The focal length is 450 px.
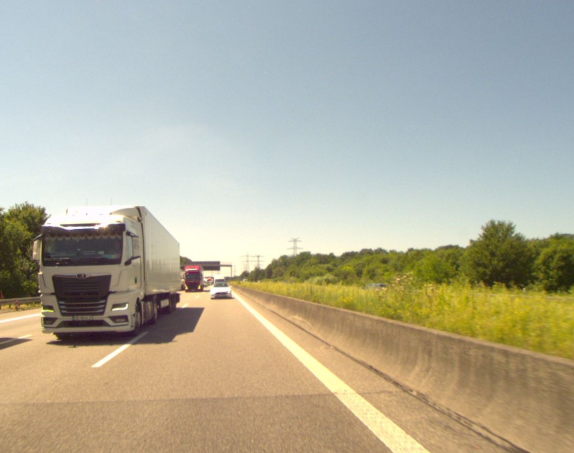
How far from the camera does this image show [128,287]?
1156 cm

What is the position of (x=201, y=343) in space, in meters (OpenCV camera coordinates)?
(-2.31, 3.10, 11.52)

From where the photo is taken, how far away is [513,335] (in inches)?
229

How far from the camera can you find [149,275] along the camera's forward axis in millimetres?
14684

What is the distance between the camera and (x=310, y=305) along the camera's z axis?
44.2 feet

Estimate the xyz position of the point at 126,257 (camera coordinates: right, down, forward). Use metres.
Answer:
(-4.37, 0.81, 11.63)

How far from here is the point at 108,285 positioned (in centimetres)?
1133

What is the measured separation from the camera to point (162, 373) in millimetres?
7739

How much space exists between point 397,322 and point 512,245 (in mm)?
69466

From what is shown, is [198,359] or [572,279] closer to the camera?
[198,359]

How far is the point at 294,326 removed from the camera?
1470 centimetres

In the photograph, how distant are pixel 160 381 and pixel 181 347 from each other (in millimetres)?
3899

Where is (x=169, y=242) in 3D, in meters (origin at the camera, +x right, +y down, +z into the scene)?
(-5.79, 0.77, 21.33)

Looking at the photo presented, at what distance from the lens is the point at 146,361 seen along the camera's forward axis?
352 inches

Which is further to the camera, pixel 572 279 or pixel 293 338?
pixel 572 279

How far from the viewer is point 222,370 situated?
318 inches

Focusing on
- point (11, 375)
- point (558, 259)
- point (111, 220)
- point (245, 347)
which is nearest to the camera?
point (11, 375)

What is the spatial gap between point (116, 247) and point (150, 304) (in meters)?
3.52

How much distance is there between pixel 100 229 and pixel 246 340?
194 inches

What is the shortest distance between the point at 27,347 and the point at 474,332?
10.8 m

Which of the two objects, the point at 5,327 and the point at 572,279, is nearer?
the point at 5,327

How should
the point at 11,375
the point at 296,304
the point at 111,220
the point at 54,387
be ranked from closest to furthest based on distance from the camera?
the point at 54,387, the point at 11,375, the point at 111,220, the point at 296,304

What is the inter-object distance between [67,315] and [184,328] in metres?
4.90
